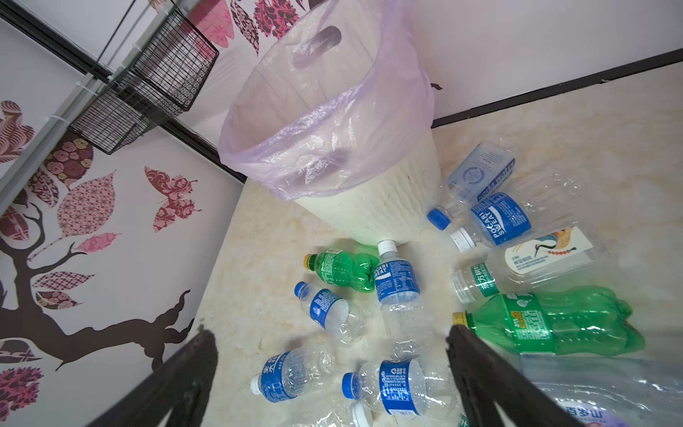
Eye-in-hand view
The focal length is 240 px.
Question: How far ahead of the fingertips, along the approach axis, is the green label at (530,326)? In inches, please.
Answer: 4.3 inches

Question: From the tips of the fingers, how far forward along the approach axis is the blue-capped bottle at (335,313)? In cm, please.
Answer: 21.0 centimetres

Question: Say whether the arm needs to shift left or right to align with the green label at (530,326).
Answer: right

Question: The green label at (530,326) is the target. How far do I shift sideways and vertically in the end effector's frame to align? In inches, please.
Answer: right 8.4 inches; down 5.4 inches

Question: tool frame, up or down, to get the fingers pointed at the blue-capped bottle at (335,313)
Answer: down

